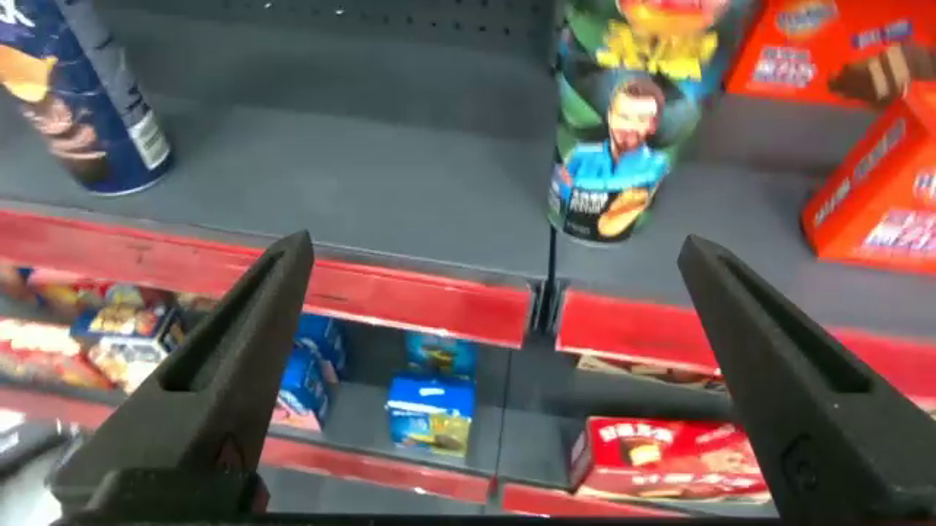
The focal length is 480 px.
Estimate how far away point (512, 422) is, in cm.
61.4
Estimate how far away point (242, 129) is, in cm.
35.6
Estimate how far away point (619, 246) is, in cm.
30.1
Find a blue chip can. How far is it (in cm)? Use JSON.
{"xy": [66, 75], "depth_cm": 26.2}
